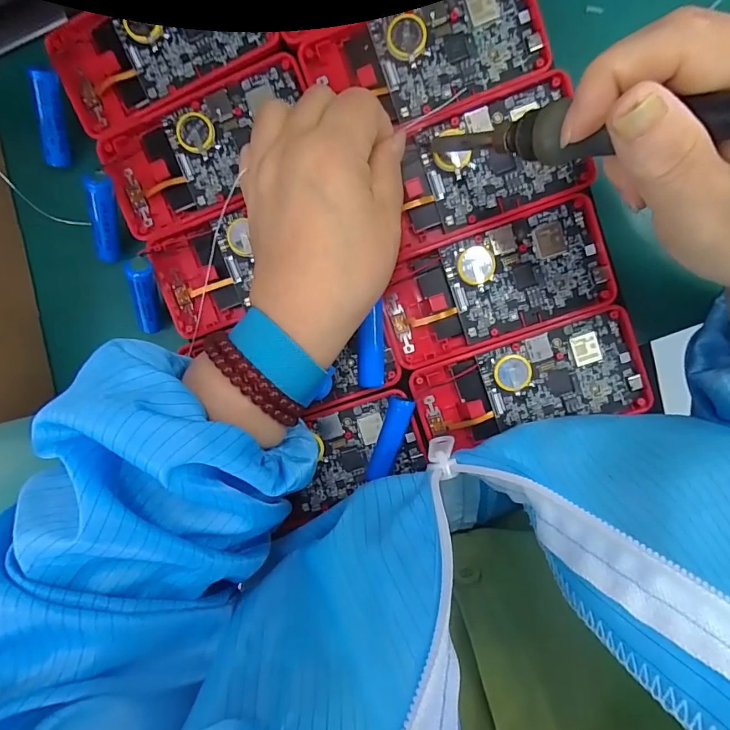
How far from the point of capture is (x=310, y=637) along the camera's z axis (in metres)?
0.188

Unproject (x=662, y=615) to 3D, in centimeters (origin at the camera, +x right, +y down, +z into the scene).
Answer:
(7.5, 6.3, 11.2)

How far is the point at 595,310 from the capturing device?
242mm

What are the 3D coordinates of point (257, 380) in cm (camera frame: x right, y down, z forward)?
(-4.6, 0.7, 19.1)

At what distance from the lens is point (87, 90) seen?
0.257 metres

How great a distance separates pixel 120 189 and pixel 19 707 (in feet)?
0.804

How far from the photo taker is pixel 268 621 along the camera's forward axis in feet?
0.651

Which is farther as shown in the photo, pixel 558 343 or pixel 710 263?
pixel 558 343

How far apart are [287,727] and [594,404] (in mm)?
210

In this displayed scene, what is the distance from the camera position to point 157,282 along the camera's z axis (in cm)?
25.7

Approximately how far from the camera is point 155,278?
25.1 cm

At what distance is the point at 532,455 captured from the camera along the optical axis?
0.190 meters

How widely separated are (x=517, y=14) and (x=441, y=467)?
0.235 meters

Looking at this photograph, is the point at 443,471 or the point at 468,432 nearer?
the point at 443,471

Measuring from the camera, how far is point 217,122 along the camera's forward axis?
24.9 centimetres

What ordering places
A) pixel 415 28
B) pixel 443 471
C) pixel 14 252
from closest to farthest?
pixel 443 471 → pixel 415 28 → pixel 14 252

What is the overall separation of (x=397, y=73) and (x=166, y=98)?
0.129m

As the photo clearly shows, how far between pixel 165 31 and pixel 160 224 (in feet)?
0.337

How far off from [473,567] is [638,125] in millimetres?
179

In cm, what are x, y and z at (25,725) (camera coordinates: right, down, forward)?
(-12.4, 13.1, 16.2)

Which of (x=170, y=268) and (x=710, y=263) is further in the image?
(x=170, y=268)

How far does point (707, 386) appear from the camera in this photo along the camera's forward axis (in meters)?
0.236

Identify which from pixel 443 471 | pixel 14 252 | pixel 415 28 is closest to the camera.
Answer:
pixel 443 471
